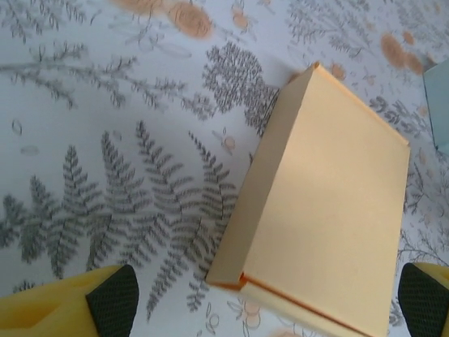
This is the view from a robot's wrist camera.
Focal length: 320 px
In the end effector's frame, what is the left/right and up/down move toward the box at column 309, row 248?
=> Right by 2.3 centimetres / down by 4.0 centimetres.
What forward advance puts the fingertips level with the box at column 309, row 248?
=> 6.0 centimetres.
